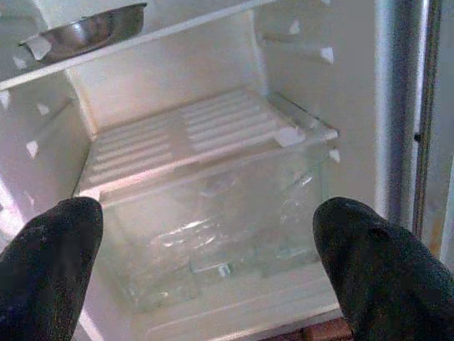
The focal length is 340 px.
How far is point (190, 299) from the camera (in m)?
0.56
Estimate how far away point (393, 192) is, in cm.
36.7
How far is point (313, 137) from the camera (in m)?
0.42
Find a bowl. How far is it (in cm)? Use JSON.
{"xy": [86, 27], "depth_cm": 35.9}
